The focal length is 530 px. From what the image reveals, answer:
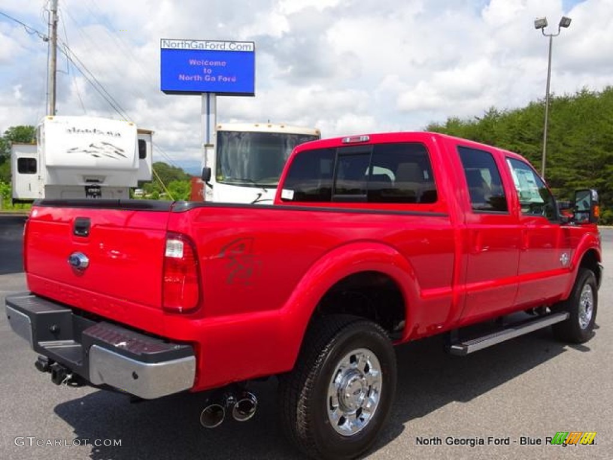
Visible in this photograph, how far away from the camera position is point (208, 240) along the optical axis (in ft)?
7.91

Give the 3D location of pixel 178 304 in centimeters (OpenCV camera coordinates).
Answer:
(-58, 34, 241)

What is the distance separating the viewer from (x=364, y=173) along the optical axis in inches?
176

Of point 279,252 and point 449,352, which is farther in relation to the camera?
point 449,352

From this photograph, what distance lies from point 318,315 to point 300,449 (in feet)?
2.49

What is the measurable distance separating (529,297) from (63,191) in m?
13.3

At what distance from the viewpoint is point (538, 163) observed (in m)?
39.8

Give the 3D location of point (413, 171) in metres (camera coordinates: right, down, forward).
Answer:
(0.83, -0.46, 4.13)

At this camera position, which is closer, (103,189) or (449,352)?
(449,352)

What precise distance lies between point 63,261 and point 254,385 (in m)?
1.95

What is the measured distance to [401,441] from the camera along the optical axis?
340cm

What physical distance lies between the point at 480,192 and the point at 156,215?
2.72 metres

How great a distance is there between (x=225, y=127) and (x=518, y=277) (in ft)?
29.6

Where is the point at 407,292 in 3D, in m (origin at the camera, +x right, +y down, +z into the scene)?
(0.65, 0.40, 3.40)

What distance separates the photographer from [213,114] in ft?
94.9

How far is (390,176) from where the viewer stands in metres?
4.29

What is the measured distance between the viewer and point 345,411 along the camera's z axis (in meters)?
3.09

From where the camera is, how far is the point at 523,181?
484 centimetres

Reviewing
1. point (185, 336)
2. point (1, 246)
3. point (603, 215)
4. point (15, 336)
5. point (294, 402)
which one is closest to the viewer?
point (185, 336)

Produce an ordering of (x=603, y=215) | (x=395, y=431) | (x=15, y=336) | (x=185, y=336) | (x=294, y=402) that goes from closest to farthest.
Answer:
1. (x=185, y=336)
2. (x=294, y=402)
3. (x=395, y=431)
4. (x=15, y=336)
5. (x=603, y=215)

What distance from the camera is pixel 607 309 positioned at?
7695 mm

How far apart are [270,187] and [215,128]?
2.10 meters

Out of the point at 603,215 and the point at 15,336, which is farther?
the point at 603,215
